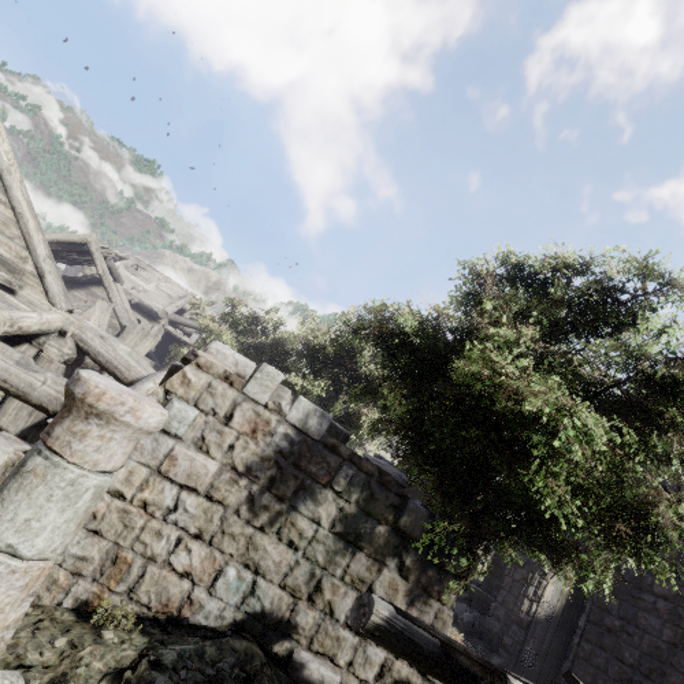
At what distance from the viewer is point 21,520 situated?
2.20 metres

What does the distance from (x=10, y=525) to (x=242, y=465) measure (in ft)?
10.2

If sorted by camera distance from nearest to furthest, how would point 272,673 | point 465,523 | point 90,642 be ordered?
1. point 90,642
2. point 272,673
3. point 465,523

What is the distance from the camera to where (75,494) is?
233cm

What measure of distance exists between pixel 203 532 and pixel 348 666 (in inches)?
96.3

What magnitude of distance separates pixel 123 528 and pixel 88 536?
1.16ft

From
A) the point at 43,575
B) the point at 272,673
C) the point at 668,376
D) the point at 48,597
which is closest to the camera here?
the point at 43,575

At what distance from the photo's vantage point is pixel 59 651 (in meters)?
3.74

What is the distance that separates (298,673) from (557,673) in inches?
456

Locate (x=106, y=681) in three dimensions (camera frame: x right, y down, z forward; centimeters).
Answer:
(-197, 284, 356)

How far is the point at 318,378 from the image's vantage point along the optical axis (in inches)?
729

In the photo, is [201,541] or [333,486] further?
[333,486]

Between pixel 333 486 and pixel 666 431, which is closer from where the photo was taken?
pixel 333 486

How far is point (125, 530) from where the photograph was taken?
4.68 m

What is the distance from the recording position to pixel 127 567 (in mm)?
4648

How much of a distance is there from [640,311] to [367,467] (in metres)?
4.56

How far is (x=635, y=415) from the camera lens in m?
6.60

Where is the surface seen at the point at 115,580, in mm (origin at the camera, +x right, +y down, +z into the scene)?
(-2444, 2569, 4588)

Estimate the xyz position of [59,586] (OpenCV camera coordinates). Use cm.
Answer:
(-295, 254, 441)

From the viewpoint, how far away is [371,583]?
5580 millimetres

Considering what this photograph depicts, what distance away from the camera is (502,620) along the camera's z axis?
13.5 meters

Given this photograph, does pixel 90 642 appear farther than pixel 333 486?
No

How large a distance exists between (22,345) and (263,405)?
597 cm
